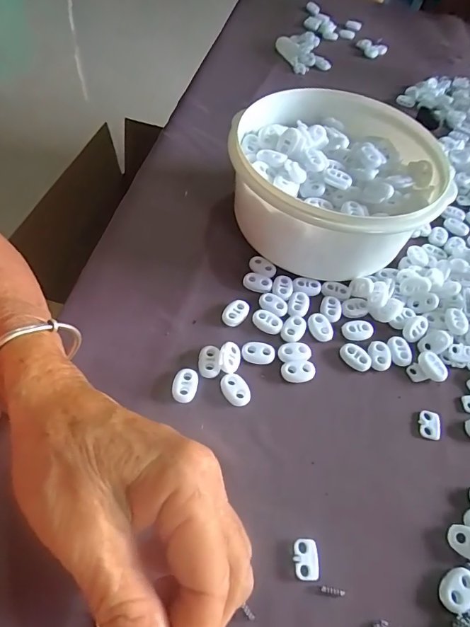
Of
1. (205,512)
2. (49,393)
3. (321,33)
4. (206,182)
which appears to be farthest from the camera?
(321,33)

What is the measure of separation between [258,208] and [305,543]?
20.8 cm

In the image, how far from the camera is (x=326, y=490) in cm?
23.7

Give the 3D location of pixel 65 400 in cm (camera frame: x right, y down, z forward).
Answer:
(-6.8, 3.5, 16.5)

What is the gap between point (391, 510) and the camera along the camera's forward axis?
0.23 meters

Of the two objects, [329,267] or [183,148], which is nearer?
[329,267]

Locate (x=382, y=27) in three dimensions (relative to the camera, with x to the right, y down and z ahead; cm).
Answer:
(23.3, -45.1, 64.5)

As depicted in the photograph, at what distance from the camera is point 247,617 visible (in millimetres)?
198

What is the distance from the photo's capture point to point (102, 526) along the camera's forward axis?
0.14 m

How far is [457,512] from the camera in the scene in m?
0.23

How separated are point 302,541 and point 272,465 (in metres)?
0.04

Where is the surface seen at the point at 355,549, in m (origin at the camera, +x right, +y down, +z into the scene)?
(0.065, 0.127, 0.219)

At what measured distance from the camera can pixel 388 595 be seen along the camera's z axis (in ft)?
0.69

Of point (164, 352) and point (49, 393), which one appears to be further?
point (164, 352)

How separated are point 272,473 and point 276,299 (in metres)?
0.12

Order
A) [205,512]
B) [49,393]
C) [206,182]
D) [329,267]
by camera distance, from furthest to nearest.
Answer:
1. [206,182]
2. [329,267]
3. [49,393]
4. [205,512]

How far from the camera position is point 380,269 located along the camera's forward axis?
323 millimetres

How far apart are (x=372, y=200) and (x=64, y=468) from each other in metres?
0.25

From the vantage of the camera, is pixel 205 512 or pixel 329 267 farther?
pixel 329 267

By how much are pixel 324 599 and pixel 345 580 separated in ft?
0.05

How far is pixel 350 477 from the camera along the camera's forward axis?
242mm

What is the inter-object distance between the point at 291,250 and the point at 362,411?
4.80 inches

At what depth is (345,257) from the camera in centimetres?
28.5
